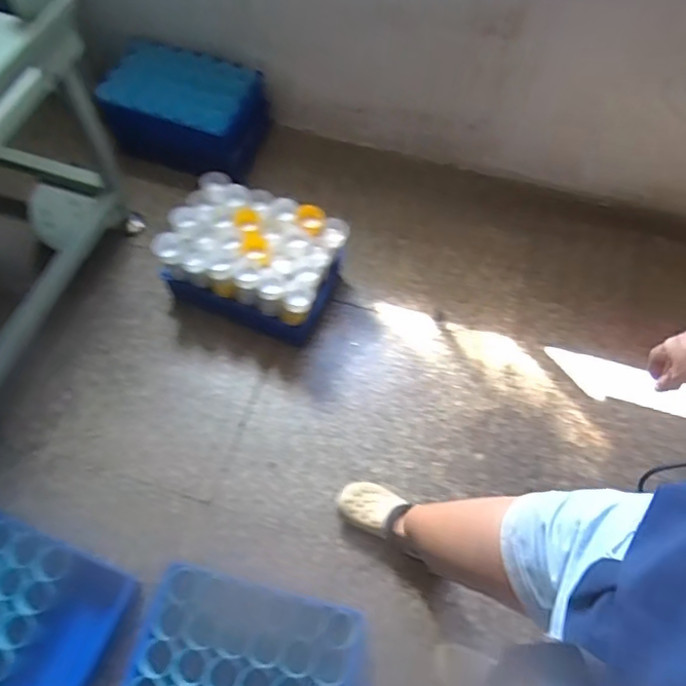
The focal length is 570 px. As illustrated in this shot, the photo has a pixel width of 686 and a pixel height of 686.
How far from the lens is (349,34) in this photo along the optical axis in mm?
1397

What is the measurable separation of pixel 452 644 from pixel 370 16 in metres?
1.379

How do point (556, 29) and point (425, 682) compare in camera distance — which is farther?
point (556, 29)

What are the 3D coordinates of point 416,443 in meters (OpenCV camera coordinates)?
(0.172, 0.234, 1.340)

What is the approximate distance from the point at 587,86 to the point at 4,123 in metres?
1.214

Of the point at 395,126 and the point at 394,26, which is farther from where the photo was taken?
the point at 395,126

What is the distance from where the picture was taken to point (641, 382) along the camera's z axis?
1397 mm

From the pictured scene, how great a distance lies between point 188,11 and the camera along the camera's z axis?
4.648ft

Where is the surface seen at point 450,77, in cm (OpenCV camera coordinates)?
(26.7, -66.1, 142.5)

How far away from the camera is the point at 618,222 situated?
152.7cm

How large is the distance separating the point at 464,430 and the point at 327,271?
496 millimetres

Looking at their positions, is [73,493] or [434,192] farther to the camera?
[434,192]

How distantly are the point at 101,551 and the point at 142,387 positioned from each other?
38.7 cm

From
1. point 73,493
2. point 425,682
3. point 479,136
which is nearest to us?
point 425,682

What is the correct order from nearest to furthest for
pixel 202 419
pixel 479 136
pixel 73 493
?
pixel 73 493 → pixel 202 419 → pixel 479 136

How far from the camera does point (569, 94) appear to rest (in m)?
1.348

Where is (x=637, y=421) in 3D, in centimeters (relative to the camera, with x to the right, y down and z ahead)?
(69.7, 18.6, 135.7)

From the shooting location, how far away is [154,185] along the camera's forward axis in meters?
1.608

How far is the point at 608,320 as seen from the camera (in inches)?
58.03

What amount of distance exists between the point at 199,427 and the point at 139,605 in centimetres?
38.5

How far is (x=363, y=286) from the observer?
4.968 ft

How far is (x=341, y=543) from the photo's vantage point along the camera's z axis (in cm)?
122.7

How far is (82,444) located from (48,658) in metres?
0.426
